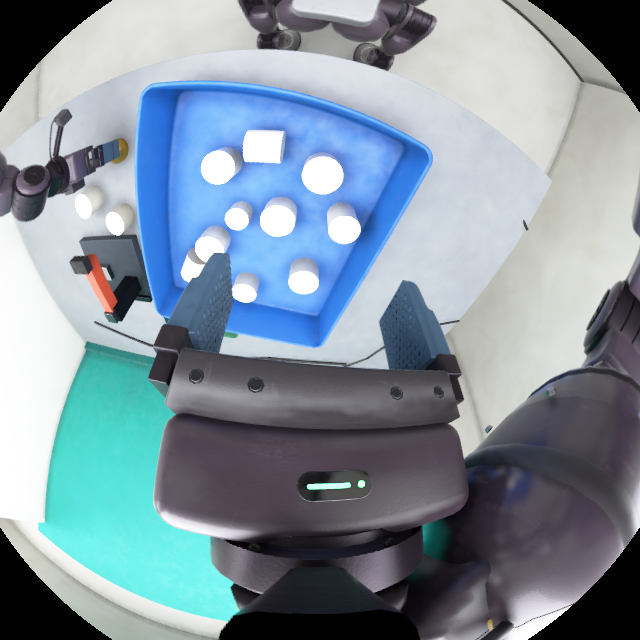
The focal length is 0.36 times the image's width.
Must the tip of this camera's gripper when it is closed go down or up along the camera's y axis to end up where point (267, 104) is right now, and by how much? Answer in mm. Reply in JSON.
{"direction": "up", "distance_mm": 348}

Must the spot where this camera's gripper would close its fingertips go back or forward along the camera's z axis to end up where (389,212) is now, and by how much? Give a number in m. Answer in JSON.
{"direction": "forward", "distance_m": 0.225}

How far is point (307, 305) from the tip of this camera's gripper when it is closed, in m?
0.51

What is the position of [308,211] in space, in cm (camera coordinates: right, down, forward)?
(-2.3, -22.0, 43.1)

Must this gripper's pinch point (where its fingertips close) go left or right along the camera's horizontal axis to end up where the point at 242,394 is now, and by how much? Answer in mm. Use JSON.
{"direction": "left", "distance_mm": 18}

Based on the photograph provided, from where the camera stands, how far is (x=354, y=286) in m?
0.45

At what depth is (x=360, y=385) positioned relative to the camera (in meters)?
0.07

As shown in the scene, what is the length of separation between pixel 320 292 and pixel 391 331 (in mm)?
482

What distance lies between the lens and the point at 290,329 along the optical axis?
0.61 metres

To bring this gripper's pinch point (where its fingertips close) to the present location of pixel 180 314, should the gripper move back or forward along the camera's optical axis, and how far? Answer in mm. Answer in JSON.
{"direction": "back", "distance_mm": 53}

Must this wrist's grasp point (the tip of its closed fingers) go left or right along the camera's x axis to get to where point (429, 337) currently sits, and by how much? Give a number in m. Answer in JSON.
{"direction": "right", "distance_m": 0.054}

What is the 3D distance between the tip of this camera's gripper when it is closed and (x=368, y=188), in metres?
0.37

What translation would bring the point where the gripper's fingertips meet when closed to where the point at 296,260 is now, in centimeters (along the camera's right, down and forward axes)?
(-5.1, -12.1, 38.9)

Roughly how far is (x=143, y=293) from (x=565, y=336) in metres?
1.95

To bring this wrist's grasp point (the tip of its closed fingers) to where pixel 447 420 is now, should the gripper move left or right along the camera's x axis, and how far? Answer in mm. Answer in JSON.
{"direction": "right", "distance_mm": 47}

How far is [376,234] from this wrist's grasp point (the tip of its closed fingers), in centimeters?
31.6

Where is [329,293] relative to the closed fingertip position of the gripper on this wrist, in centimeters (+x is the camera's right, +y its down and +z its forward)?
(2.8, -5.3, 47.4)

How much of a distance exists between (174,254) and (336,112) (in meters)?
0.48

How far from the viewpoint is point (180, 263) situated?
50.8 cm

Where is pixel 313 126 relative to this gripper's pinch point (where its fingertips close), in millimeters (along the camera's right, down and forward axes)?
(-8, -317, 168)
